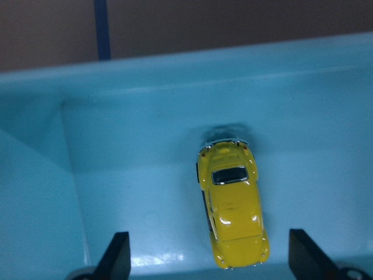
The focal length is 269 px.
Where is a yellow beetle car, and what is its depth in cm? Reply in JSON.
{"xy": [232, 203], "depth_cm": 19.9}
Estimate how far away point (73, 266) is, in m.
0.231
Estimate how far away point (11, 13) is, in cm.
21.4
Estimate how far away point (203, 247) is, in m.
0.240
